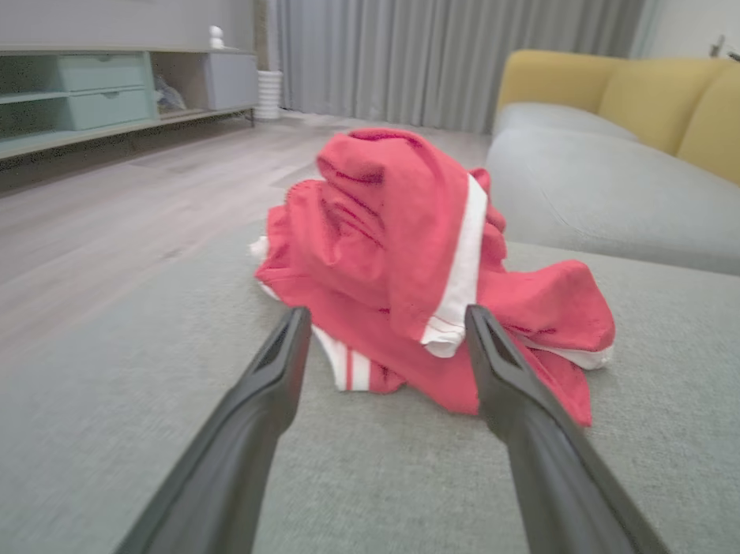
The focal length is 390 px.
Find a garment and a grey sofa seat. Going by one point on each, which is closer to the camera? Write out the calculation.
Garment: at (365, 272), depth ≈ 21.3 cm
Grey sofa seat: at (593, 193), depth ≈ 69.1 cm
Depths: 21.3 < 69.1
Answer: garment
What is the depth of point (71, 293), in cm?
94.3
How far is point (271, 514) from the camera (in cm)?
16.2
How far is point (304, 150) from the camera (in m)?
2.328
